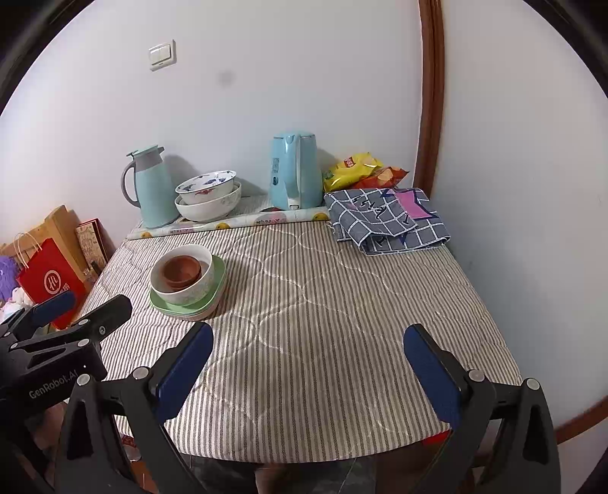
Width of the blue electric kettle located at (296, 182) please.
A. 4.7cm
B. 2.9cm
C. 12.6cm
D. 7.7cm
C
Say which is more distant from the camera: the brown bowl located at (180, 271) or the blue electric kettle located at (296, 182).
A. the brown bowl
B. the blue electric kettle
B
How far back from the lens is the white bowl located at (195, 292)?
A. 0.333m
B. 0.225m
A
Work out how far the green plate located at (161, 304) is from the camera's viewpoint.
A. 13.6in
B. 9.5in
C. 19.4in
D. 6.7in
A
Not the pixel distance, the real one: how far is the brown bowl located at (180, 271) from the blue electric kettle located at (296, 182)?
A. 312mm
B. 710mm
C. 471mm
A
